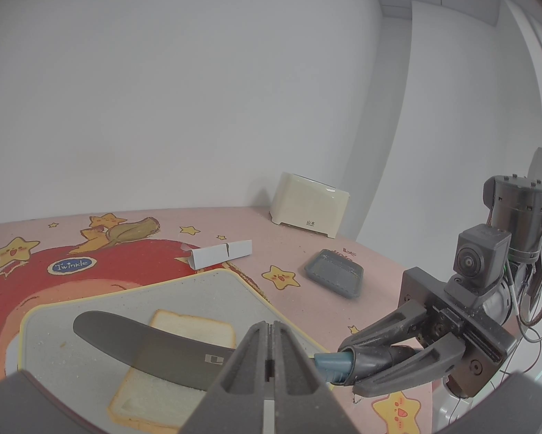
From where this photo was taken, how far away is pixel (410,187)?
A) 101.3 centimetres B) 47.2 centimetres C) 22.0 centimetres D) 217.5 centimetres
A)
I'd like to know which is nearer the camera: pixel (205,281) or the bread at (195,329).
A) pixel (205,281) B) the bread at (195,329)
B)
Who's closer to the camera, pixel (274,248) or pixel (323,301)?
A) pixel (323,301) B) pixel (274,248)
A)
